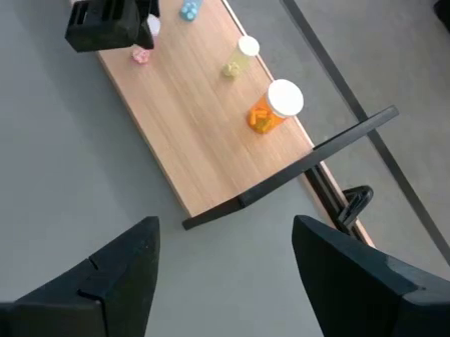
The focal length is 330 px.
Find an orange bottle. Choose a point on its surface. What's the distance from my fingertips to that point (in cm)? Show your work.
Where the fingertips would meet: pixel (233, 234), depth ≈ 10.9 cm
Orange bottle: pixel (278, 106), depth ≈ 36.4 cm
Forward = object depth − fingertip depth = 36.4 − 10.9 = 25.5 cm
Right of the fingertips ≈ 7.5 cm
Down from the fingertips ≈ -9.9 cm
Total distance = √(forward² + right² + down²) = √(25.5² + 7.5² + (-9.9)²) = 28.4 cm
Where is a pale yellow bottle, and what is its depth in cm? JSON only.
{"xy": [247, 50], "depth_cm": 37.5}
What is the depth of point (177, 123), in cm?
39.2
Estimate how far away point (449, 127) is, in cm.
178.7
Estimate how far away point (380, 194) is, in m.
1.541
